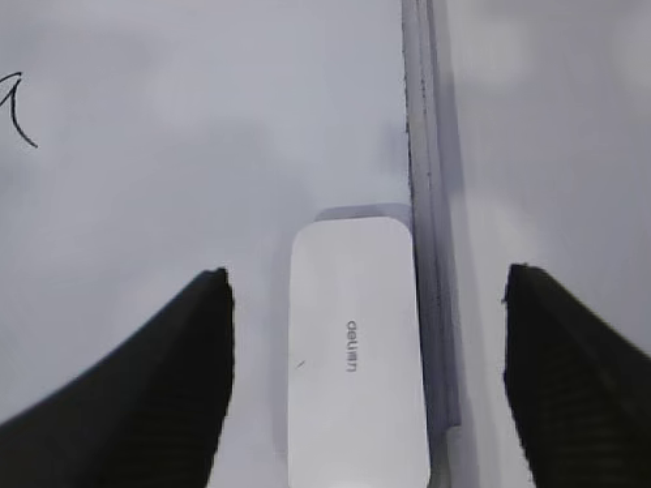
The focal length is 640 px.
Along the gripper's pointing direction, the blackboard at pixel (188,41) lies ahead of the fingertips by 0.331 meters.
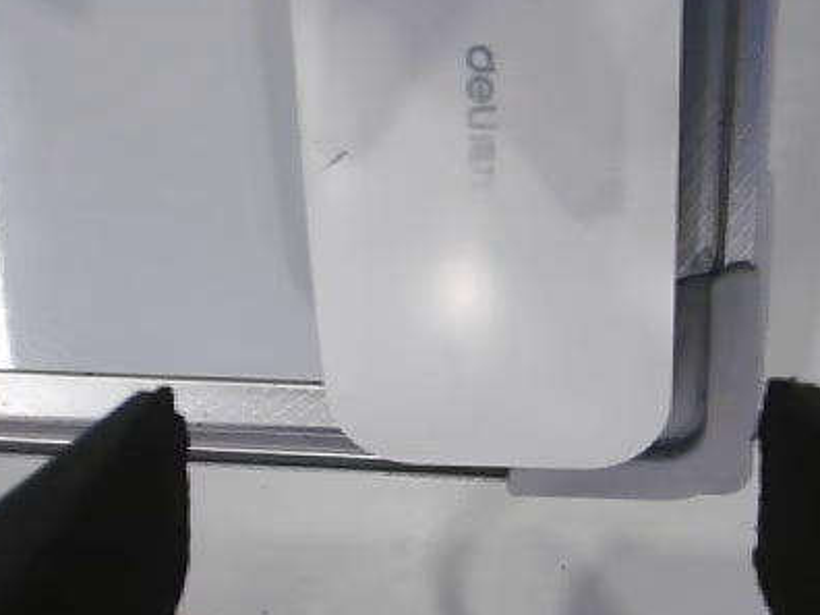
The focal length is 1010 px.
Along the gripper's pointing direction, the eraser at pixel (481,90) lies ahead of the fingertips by 0.057 meters.
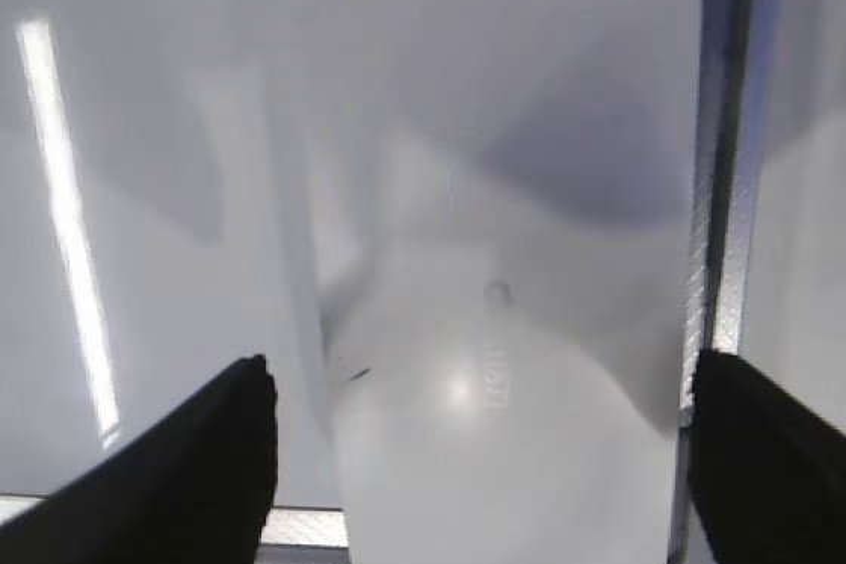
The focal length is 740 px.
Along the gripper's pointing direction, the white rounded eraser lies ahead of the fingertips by 0.010 meters.
